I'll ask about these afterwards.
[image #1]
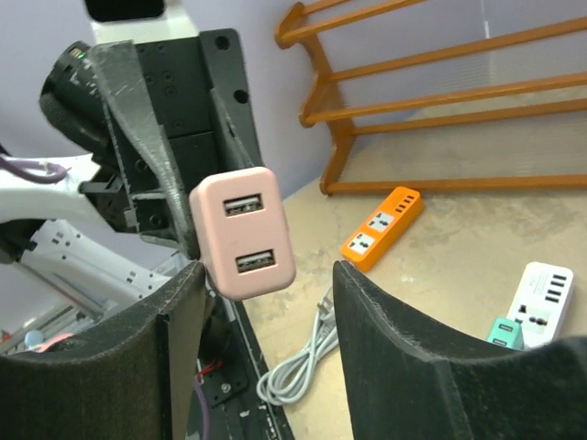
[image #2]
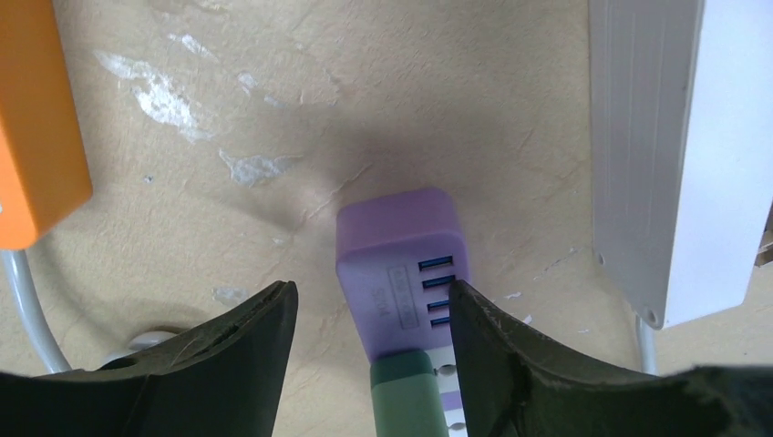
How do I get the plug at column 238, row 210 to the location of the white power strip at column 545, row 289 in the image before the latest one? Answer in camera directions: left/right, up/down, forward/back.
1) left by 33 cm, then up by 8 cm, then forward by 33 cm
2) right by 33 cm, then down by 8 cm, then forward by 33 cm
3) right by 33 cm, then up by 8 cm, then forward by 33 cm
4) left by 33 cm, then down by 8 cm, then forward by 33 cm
2
